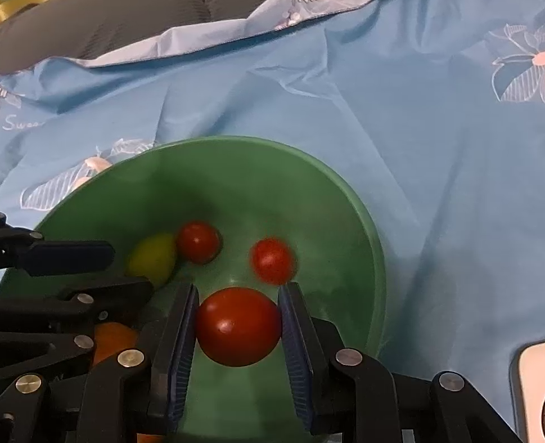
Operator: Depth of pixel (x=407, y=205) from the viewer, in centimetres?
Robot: 24.9 cm
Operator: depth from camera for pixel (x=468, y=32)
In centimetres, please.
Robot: 39.1 cm
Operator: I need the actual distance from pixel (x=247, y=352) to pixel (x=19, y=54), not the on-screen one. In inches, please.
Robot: 24.9 in
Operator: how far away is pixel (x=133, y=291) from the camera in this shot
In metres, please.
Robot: 0.153 m
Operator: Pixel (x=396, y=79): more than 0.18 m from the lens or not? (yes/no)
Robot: Yes
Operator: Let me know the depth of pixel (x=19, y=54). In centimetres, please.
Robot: 43.2 cm
